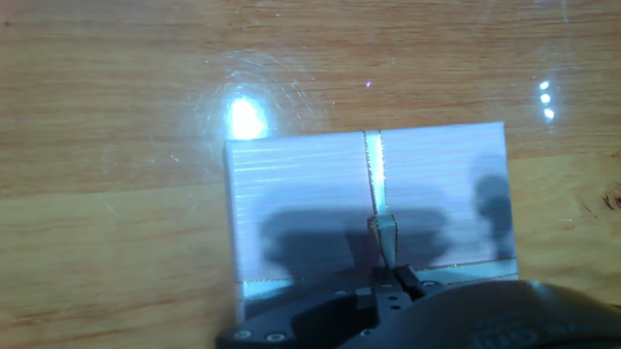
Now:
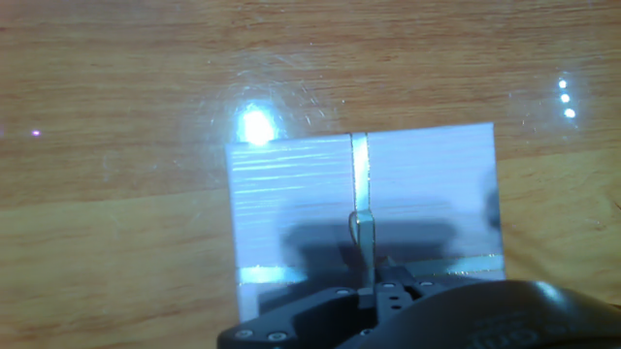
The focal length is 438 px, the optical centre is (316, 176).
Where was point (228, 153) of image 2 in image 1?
[229, 150]
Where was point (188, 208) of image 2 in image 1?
[184, 201]
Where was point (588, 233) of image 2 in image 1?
[559, 231]
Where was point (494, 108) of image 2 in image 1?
[474, 113]
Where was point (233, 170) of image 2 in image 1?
[233, 166]
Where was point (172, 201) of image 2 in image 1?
[168, 194]
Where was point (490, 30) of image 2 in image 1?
[472, 40]
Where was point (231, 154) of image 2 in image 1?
[232, 151]
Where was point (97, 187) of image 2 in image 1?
[96, 179]
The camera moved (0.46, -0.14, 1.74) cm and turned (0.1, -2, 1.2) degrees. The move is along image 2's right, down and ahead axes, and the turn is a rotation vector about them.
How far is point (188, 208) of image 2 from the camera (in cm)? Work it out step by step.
In image 1: (184, 201)
Lens distortion: small
Without the rotation = (184, 201) rotated by (-0.1, 2, -1.2) degrees = (201, 204)
Shift in x = 201 - 188 = 13 px
Pixels from centre = 201 - 316 = -115 px
Depth = (focal length · move right - pixels from centre · move ahead) / shift = (438 · 0.46 - (-115) · 1.74) / 13 = (201.48 - (-200.1)) / 13 = 401.58 / 13 = 30.9 cm
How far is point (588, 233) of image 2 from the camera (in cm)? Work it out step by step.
In image 1: (559, 231)
Lens distortion: small
Without the rotation = (559, 231) rotated by (-0.1, 2, -1.2) degrees = (581, 228)
Shift in x = 581 - 588 = -7 px, too small to triangulate
Estimated depth ≈ 33.4 cm
